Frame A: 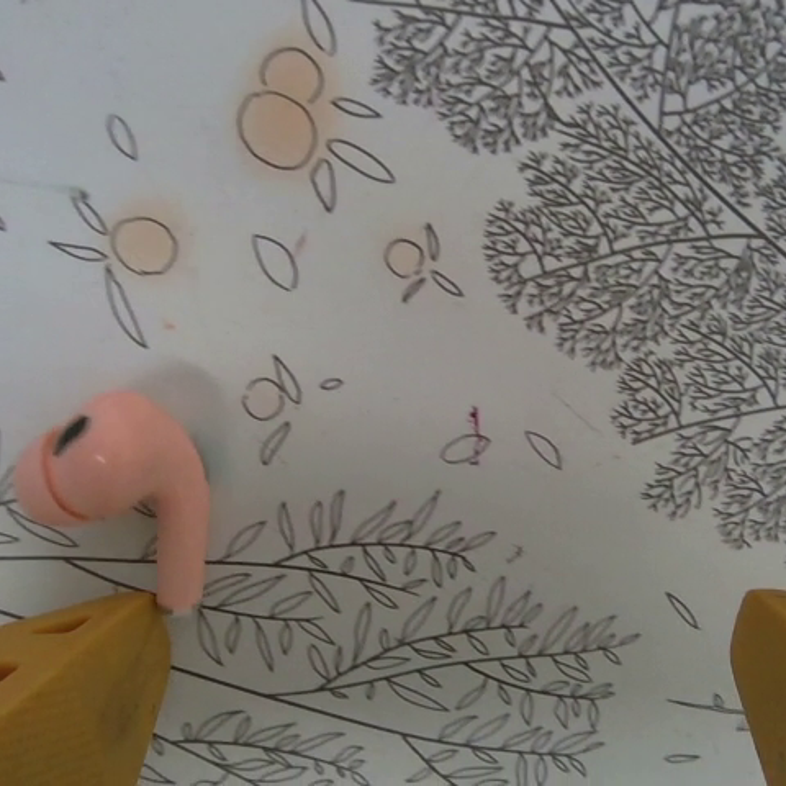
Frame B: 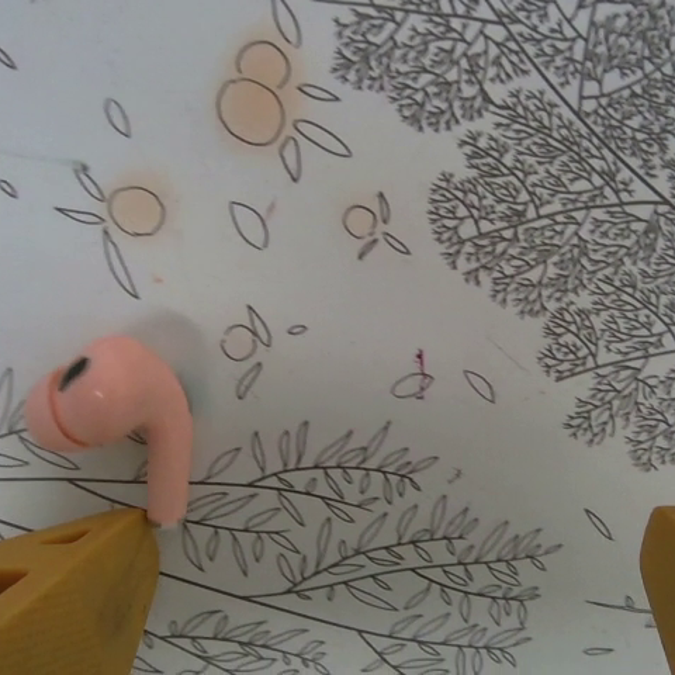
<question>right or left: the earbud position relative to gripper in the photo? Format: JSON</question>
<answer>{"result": "left"}</answer>
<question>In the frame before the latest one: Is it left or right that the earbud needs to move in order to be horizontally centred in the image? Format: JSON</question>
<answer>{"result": "right"}</answer>
